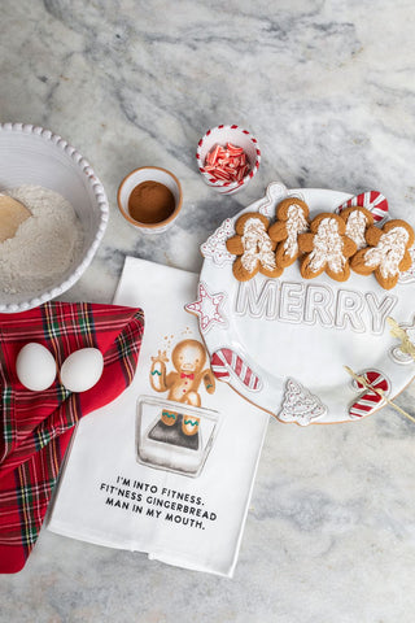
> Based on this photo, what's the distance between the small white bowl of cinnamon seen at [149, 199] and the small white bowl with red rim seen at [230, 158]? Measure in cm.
10.3 centimeters.
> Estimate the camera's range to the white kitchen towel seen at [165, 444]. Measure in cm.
76.6 centimeters.
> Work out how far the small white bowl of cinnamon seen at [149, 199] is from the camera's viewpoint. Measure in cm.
75.0 centimeters.
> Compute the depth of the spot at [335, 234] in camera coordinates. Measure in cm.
73.2 centimeters.
